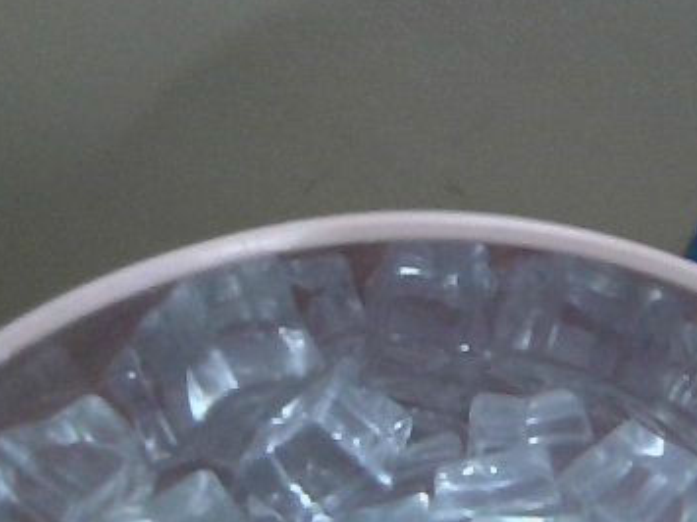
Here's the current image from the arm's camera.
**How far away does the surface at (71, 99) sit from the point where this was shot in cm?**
21.5

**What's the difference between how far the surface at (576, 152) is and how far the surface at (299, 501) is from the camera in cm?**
3.4

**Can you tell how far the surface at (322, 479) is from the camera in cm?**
17.4

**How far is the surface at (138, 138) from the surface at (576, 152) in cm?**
10.2

